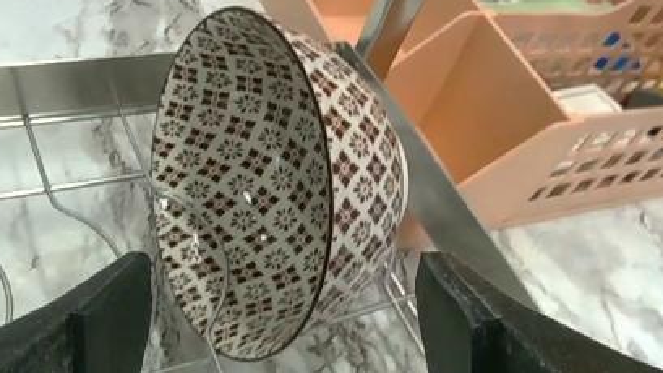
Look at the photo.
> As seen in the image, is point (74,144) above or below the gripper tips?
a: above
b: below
a
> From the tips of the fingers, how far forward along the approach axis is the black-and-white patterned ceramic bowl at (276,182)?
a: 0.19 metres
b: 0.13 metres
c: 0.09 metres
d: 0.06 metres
c
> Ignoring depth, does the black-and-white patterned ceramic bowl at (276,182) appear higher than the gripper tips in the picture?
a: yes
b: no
a
